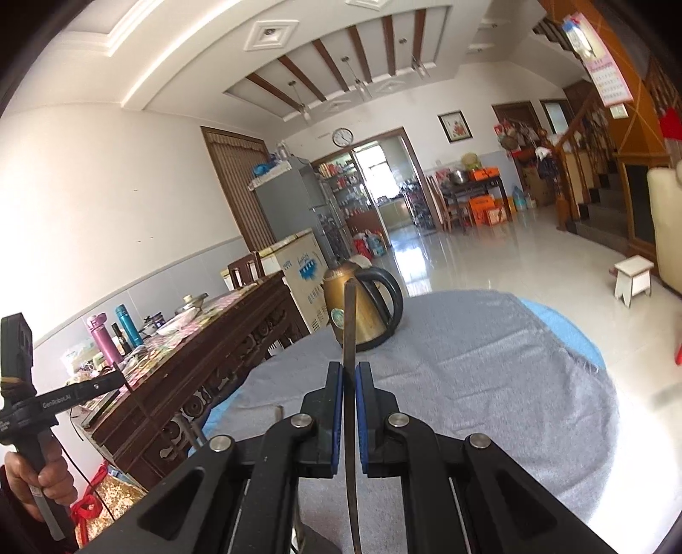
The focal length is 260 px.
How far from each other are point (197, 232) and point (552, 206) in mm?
5040

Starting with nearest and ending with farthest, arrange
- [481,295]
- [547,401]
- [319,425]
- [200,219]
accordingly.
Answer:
[319,425], [547,401], [481,295], [200,219]

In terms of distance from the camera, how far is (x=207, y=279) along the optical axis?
1983mm

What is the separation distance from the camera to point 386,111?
12.163 ft

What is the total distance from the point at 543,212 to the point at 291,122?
4.35m

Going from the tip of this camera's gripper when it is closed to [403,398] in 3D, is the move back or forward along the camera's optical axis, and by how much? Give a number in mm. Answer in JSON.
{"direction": "forward", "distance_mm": 308}

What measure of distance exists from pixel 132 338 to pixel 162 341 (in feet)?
1.61

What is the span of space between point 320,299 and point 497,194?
337.9 cm

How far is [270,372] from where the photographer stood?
2.393ft

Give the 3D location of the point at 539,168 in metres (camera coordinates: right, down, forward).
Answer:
(2.163, -1.469, 2.036)

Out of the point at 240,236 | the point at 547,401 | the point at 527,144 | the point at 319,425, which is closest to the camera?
the point at 319,425

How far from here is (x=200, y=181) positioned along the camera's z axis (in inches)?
83.21

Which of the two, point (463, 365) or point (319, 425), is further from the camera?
point (463, 365)

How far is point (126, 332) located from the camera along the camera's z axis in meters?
0.97

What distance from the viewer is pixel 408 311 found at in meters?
0.75

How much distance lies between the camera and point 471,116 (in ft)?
11.21

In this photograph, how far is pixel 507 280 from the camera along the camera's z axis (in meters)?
1.88

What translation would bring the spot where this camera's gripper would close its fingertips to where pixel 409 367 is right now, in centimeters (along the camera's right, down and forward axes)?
(13.0, 9.9, 38.3)

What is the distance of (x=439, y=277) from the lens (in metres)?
2.52

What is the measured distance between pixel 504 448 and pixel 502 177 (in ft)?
16.32

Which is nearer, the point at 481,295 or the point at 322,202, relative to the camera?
the point at 481,295

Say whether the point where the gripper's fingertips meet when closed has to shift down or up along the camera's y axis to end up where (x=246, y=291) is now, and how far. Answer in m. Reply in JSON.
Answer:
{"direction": "up", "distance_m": 0.071}

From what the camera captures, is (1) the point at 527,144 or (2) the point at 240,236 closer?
(2) the point at 240,236

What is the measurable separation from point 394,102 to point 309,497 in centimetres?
510.8

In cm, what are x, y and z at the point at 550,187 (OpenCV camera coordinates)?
(349.6, -192.0, 312.1)

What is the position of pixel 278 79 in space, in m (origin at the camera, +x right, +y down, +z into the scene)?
(-0.796, -2.644, 2.232)

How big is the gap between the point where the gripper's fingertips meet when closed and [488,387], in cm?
35.2
